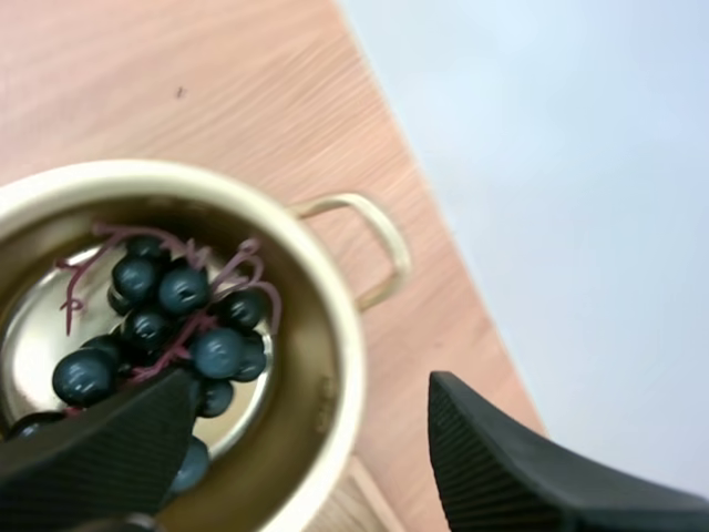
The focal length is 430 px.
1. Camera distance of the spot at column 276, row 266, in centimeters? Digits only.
19
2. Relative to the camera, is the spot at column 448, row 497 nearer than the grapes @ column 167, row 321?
Yes.
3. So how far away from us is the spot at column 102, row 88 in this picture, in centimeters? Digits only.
21
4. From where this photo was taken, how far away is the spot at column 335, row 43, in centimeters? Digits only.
27
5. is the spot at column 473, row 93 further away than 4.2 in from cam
Yes.
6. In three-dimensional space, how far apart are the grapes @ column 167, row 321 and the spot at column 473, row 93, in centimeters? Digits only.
19
